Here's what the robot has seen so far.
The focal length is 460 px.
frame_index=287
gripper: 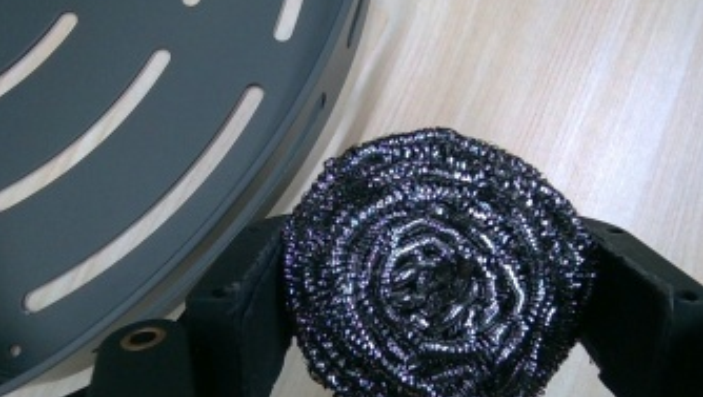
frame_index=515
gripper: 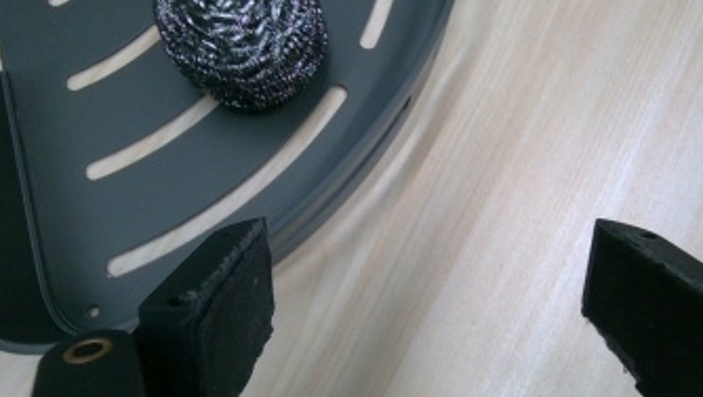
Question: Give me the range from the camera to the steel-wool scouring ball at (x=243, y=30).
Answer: Roughly 6.4 in

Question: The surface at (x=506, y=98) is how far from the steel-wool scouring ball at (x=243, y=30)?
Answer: Roughly 4.4 in

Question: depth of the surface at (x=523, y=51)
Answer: Roughly 8.0 in

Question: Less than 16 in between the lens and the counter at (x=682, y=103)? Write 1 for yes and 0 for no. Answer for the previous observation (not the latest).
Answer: 1

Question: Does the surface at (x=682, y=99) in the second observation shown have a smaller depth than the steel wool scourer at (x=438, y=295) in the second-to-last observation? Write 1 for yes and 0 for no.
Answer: 0

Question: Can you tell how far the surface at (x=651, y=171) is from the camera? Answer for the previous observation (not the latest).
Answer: Roughly 7.0 in

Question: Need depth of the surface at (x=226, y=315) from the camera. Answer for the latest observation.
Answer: Roughly 3.0 in

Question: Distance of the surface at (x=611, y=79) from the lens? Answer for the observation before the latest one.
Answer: Roughly 7.3 in

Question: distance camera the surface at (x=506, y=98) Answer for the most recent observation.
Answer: Roughly 7.8 in

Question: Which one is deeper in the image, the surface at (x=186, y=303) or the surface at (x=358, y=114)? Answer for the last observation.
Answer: The surface at (x=358, y=114)

